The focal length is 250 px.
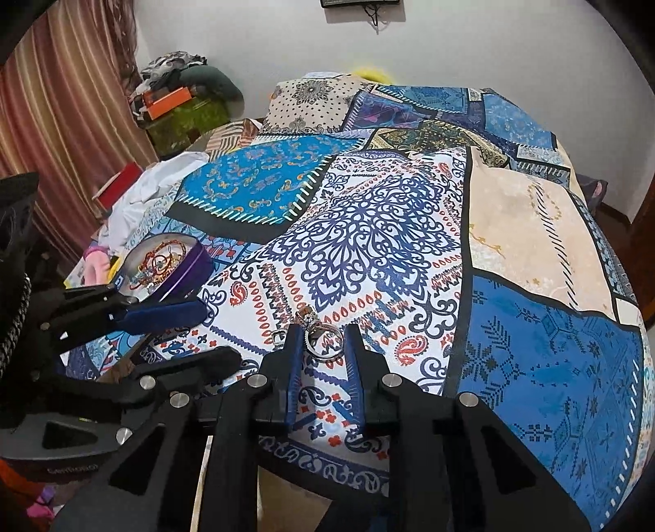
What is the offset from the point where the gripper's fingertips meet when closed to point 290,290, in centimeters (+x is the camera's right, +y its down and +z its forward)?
(-1.9, -2.5, 2.1)

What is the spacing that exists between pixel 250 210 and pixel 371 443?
263 millimetres

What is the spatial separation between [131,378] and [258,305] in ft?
0.288

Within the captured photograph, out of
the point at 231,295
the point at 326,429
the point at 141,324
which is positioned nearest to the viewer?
the point at 326,429

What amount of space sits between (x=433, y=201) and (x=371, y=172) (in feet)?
0.351

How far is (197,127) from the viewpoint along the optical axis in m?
1.295

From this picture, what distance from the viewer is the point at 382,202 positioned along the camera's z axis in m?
0.173

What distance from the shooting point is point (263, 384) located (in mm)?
75

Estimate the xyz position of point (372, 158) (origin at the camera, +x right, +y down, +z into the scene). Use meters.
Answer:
(0.065, -0.137, 0.281)

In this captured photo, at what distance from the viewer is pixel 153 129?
1.243m

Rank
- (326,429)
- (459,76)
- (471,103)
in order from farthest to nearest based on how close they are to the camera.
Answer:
(459,76) > (471,103) > (326,429)

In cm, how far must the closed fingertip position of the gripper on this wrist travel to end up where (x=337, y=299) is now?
2.4

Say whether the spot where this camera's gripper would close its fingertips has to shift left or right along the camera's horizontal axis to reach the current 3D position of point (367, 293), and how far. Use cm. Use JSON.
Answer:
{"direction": "right", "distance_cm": 2.5}

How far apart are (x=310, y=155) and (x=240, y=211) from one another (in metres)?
0.129

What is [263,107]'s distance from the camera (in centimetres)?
144.5

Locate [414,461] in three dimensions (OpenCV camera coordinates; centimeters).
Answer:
(2.3, 4.6, 4.5)

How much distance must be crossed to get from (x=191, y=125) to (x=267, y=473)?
68.15 inches

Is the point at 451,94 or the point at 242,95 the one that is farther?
the point at 242,95

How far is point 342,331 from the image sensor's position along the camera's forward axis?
0.422 ft

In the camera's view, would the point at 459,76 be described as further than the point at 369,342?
Yes

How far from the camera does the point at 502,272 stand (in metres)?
0.134

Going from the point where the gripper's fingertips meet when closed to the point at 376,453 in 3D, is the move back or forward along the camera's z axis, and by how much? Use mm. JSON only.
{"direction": "back", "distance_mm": 53}

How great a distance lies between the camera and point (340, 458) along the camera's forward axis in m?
0.076

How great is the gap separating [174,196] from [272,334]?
324 mm

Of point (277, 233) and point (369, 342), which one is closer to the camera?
point (369, 342)

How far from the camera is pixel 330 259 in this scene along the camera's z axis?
0.154 metres

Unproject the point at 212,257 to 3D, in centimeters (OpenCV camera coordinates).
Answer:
(-10.8, -1.4, 24.0)
